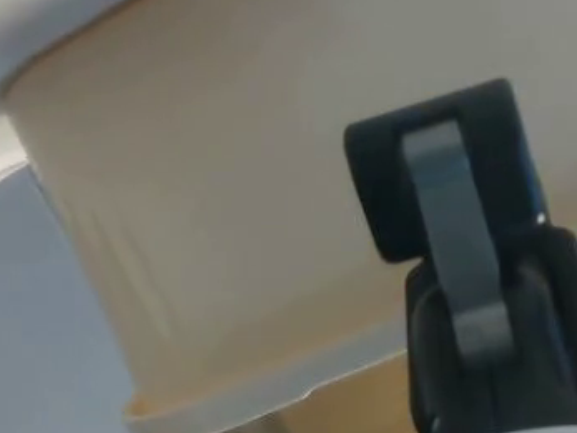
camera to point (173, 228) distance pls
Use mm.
339 millimetres
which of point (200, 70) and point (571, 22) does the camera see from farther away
point (200, 70)
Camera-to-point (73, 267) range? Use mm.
1301 millimetres
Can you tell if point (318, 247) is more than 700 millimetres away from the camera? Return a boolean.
false
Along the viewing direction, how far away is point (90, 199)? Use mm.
356 millimetres
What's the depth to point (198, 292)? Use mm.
339 millimetres
